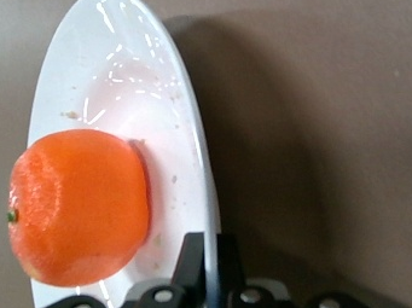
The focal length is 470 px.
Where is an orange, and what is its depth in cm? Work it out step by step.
Pixel: (79, 207)
Edge pixels: (79, 130), (79, 286)
Size in pixels = 286 - 130 = 156 px
True size ≈ 7.1 cm
Depth = focal length · true size / size in pixels = 470 · 7.1 / 156 = 21.4 cm
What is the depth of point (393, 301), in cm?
14.4
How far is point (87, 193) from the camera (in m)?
0.205
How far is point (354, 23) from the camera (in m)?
0.156
